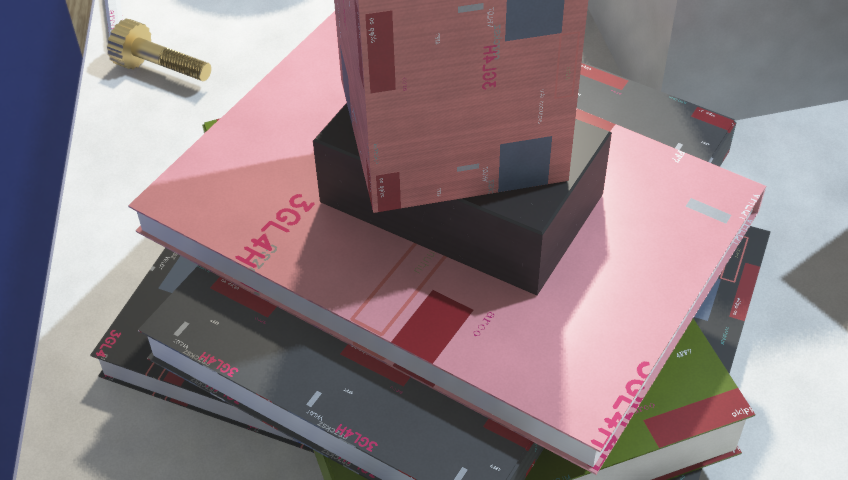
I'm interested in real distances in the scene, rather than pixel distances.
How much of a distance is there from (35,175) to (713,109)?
0.854 metres

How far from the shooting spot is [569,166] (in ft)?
1.351

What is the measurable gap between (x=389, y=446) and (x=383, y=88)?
12.2 centimetres

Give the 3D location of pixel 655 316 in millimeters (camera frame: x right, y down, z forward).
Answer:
(80, 26, 423)

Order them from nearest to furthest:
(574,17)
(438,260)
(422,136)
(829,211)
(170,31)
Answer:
(574,17), (422,136), (438,260), (829,211), (170,31)

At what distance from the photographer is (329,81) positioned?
503 mm

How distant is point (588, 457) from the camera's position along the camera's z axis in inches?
15.69

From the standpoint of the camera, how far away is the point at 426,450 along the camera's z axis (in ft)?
1.337

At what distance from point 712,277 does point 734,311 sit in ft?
0.179

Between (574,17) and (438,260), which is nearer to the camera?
(574,17)

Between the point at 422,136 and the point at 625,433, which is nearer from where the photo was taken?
the point at 422,136

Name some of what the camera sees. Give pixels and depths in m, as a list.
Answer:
- book [443, 306]: 0.427 m

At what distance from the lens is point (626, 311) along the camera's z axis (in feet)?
1.392

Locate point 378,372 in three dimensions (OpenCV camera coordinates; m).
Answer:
(-0.016, 0.046, 0.428)

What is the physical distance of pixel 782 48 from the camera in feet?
1.851

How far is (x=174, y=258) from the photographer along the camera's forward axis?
1.716 feet

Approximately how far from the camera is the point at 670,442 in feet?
1.409

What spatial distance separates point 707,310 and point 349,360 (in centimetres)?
15.9
